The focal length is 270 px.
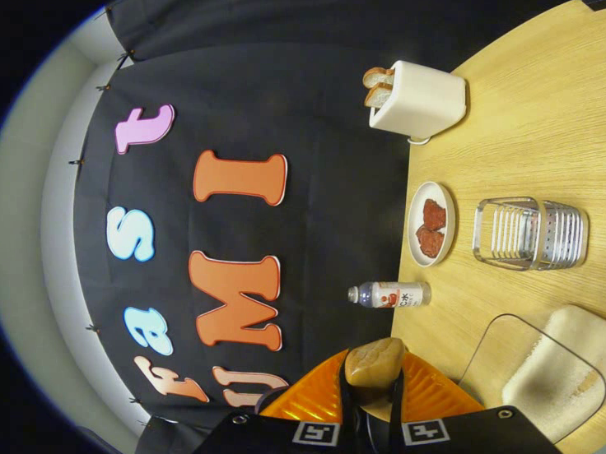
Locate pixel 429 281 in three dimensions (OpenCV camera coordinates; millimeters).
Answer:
(288, 147, 548)

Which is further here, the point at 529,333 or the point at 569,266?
the point at 529,333

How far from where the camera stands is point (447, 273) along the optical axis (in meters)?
0.47

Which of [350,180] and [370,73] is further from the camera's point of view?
[350,180]

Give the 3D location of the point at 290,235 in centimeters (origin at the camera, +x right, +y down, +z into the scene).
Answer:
(-3.9, 2.9, 78.2)

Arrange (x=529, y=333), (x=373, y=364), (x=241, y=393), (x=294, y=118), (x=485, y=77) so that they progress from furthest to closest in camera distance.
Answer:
(x=241, y=393)
(x=294, y=118)
(x=485, y=77)
(x=529, y=333)
(x=373, y=364)

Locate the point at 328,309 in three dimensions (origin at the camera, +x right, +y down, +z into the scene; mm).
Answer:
(73, 298, 800)

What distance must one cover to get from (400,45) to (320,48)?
10.46 inches

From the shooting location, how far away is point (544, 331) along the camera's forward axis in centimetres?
18.4

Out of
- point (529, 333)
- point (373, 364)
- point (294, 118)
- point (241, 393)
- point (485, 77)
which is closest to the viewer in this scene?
point (373, 364)

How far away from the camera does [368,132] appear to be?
2.428 feet

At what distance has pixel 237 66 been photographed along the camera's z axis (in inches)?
28.36

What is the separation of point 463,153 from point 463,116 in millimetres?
86

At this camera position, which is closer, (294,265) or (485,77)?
(485,77)

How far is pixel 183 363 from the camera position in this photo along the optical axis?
83.1 cm

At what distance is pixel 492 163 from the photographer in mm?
331

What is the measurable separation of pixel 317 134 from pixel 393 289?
53.9 cm

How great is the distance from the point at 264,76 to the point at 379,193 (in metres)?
0.58

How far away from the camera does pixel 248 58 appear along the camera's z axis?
715 mm

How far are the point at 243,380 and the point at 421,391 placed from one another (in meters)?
0.99

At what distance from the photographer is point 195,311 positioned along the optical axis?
2.633 feet

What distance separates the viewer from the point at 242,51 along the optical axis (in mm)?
712

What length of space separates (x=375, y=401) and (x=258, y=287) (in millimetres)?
725
